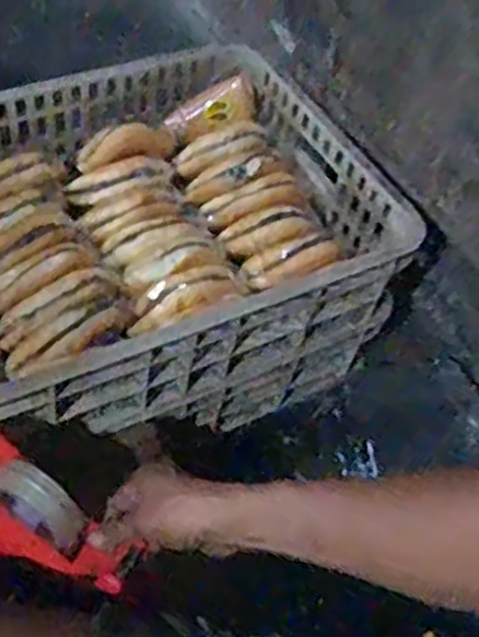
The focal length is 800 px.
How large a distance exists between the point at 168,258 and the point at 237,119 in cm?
27.7

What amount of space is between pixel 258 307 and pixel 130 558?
293 millimetres

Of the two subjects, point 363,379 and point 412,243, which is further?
point 363,379

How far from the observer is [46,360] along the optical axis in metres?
0.827

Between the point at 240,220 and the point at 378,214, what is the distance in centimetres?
16.7

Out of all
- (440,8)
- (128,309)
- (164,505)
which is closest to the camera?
(164,505)

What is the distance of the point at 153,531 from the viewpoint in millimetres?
599

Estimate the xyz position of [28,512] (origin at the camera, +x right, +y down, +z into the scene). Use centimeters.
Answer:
(-17.4, 15.9, 65.3)

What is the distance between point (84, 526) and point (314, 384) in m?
0.432

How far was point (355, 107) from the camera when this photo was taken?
1180 mm

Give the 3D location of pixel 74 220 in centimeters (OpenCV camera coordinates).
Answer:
(-19.5, -11.7, 92.4)

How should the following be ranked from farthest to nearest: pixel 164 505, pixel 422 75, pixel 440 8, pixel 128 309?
pixel 422 75, pixel 440 8, pixel 128 309, pixel 164 505

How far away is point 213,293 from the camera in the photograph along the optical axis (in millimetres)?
871

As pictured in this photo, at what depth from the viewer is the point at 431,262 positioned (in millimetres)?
1148

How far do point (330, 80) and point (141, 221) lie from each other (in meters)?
0.526

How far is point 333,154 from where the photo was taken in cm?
98.4

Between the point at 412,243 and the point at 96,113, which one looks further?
the point at 96,113

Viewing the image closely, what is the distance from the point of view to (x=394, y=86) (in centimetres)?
111.6

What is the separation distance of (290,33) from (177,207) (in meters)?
0.504

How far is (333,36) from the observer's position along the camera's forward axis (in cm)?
124.6

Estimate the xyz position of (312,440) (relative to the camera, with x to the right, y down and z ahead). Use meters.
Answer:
(0.087, 0.147, 0.990)

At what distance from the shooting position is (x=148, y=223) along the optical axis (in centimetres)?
94.3

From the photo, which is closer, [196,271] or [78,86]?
[196,271]
